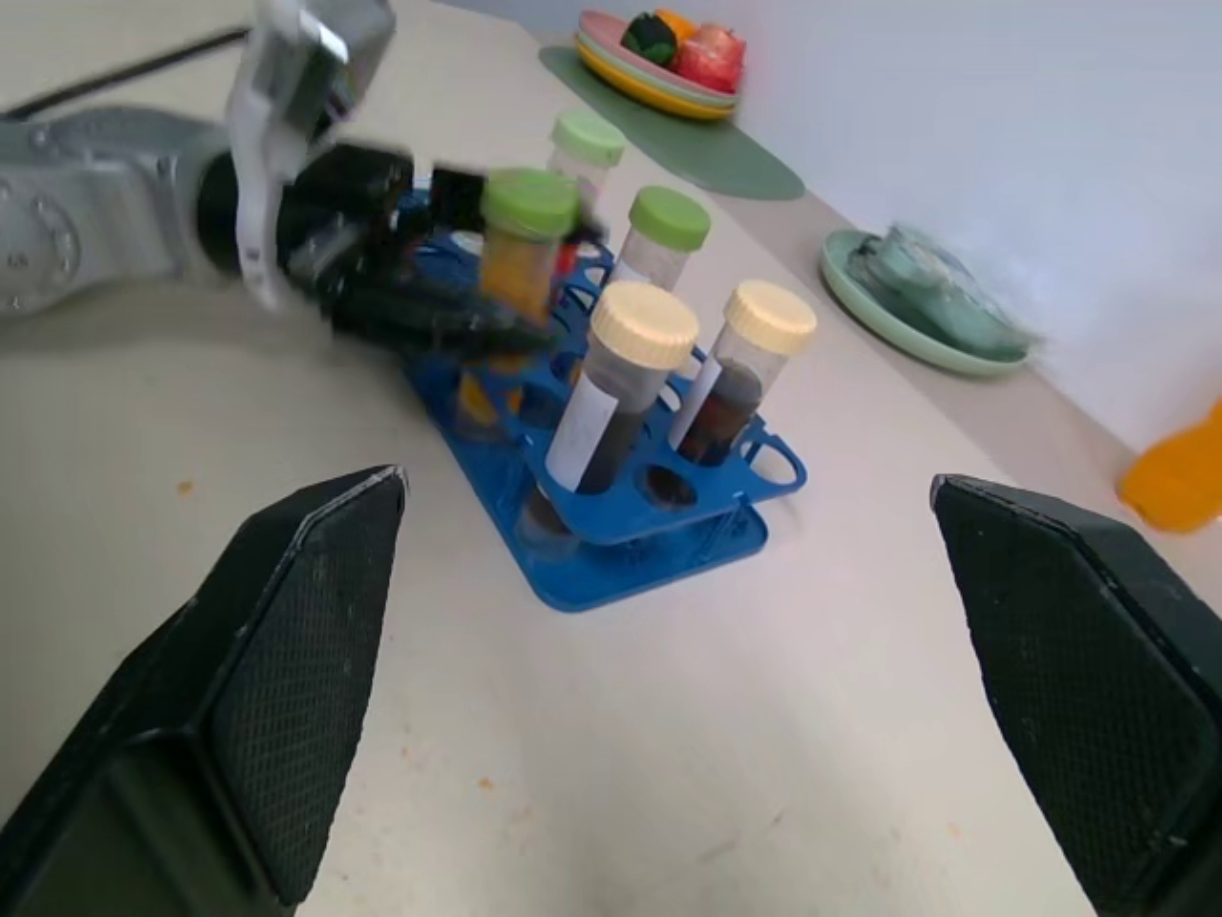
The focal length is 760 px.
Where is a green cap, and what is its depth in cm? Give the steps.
Pixel: (663, 214)
Endpoints: (635, 201), (705, 236)
Span in pixels = √((705 - 635)² + (236 - 201)²) = 78 px
Actual span ≈ 3.4 cm
Distance from the camera = focal length × actual span / span in pixels = 760 × 3.4 / 78 = 33.1 cm
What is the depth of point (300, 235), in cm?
27.4
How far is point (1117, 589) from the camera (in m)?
0.068
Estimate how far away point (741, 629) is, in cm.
31.9
